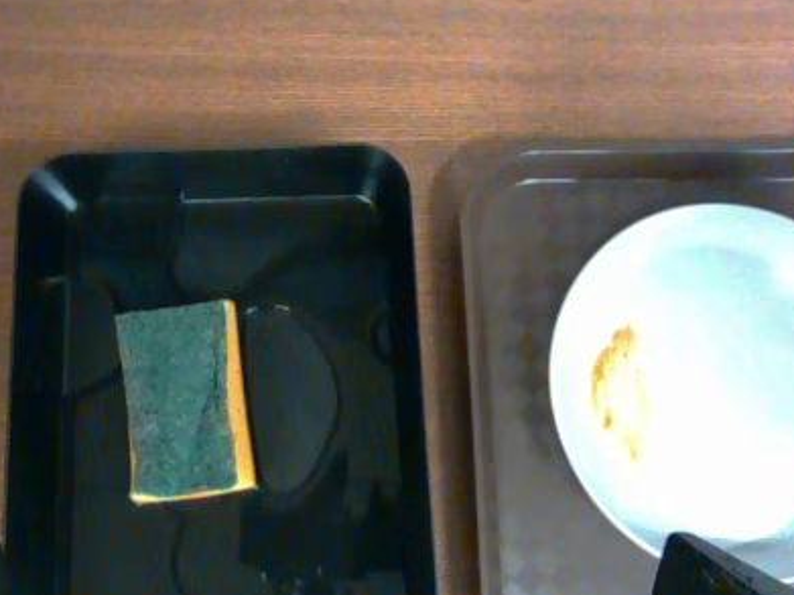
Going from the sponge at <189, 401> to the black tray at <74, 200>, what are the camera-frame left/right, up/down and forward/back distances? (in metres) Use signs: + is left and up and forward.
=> [0.07, 0.10, 0.04]
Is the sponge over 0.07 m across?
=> No.
